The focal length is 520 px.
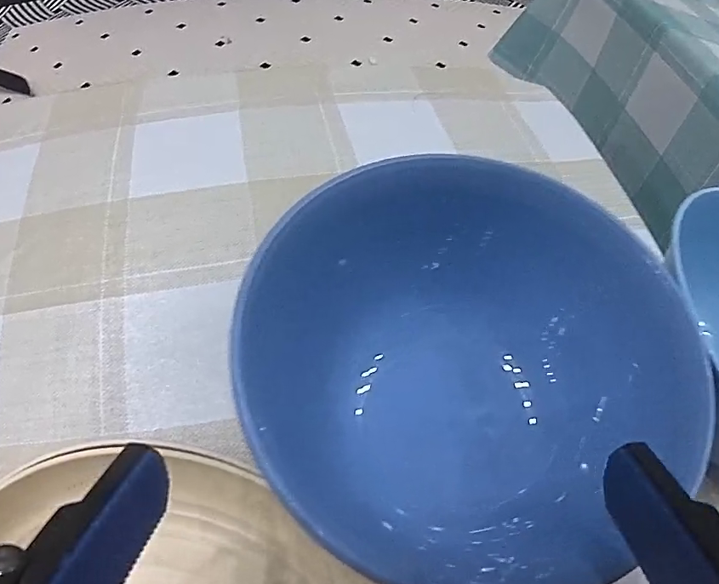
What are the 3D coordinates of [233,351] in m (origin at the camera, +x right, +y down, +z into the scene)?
(-0.037, 0.017, 0.147)

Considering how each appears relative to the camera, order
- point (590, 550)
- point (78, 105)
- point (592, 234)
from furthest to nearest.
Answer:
1. point (78, 105)
2. point (592, 234)
3. point (590, 550)

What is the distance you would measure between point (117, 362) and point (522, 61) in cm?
60.2

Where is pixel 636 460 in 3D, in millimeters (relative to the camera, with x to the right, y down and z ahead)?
(57, 35, 93)

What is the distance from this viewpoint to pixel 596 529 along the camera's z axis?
0.154m

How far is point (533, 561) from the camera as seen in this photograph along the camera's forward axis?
5.80 inches

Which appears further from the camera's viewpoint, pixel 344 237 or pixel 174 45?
pixel 174 45

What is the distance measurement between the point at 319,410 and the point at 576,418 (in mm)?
112

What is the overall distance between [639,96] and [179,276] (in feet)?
1.529

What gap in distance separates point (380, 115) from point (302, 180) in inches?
3.68

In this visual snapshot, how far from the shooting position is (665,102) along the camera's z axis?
0.419m

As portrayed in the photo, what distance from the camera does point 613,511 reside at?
0.099 metres

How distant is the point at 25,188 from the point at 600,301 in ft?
1.146

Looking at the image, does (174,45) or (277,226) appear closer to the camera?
(277,226)

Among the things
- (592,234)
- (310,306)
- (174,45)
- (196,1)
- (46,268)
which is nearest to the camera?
(310,306)

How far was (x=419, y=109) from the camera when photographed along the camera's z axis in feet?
1.250

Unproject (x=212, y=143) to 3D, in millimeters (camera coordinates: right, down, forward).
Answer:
(-100, -100, 333)

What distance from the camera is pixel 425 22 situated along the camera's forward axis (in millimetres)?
1232

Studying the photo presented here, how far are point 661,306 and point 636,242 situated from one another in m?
0.029

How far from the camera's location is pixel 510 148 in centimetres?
36.6

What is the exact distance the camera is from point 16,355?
23.0cm

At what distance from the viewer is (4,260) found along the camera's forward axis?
262 mm

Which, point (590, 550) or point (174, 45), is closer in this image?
point (590, 550)
